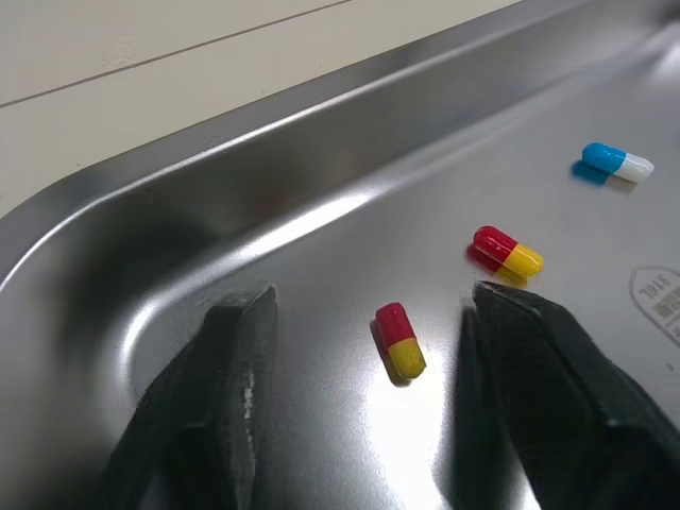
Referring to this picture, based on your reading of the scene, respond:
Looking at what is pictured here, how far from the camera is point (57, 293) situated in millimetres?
88

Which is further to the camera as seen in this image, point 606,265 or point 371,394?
point 606,265

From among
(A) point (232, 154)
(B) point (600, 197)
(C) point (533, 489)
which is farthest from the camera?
(B) point (600, 197)

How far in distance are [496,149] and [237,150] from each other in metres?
0.08

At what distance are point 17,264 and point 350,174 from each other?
8.3 centimetres

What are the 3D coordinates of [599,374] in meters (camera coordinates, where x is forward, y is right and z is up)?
(0.062, 0.038, -0.018)

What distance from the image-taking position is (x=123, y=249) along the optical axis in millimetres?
98

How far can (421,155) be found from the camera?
0.13 metres

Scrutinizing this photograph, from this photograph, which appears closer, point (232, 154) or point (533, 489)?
point (533, 489)

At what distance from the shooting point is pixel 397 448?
0.09 meters

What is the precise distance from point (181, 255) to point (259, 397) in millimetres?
42

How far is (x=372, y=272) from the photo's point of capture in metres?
0.11

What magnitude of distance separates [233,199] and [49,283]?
4.5 centimetres

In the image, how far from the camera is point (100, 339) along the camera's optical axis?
93 millimetres

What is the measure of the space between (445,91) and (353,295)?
0.251 ft

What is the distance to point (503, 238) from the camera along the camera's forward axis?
0.11 meters

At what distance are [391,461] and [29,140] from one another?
0.14m

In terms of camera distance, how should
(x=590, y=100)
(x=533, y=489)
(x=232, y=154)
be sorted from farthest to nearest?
(x=590, y=100), (x=232, y=154), (x=533, y=489)

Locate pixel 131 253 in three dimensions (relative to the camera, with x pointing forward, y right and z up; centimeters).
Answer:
(9.9, -5.0, 0.0)

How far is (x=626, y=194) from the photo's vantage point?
13.0 cm

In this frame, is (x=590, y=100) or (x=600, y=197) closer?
(x=600, y=197)

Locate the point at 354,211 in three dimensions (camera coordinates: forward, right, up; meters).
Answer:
(0.120, 0.003, 0.012)

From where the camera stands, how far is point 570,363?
0.06m
